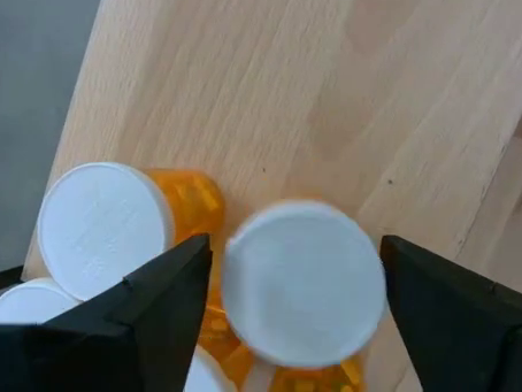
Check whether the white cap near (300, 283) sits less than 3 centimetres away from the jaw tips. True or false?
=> True.
